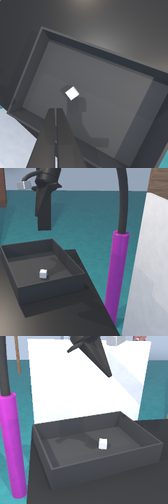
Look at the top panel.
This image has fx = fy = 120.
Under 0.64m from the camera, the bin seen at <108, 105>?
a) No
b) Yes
b
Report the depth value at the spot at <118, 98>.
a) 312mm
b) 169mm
a
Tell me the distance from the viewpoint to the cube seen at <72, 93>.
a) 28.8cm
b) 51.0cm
a
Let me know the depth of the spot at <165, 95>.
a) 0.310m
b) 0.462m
a
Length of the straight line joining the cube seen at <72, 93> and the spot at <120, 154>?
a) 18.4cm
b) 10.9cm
a
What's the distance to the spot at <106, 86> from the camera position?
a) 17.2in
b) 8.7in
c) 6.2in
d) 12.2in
d
